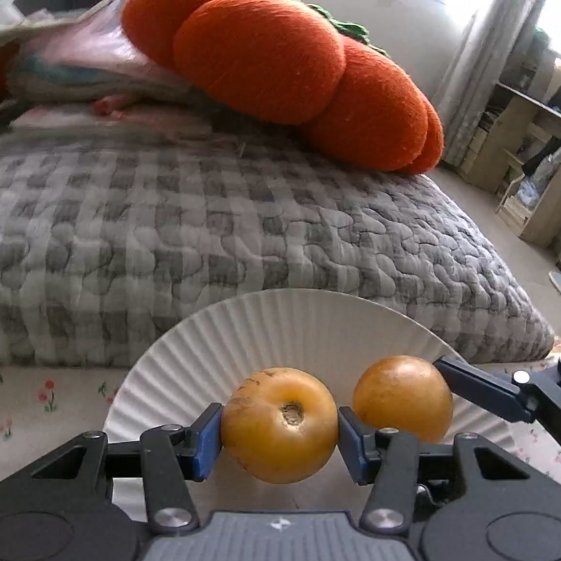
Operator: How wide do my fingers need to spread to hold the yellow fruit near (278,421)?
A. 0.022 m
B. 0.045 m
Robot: B.
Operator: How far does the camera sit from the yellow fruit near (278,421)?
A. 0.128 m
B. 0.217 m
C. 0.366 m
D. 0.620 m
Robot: A.
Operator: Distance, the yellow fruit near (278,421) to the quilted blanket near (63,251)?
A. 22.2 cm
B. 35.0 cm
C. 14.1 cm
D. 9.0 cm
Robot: C.
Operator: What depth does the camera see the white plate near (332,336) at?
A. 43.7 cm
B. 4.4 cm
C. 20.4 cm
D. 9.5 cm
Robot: C.
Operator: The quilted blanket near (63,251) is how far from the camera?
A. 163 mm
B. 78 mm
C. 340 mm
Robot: A.
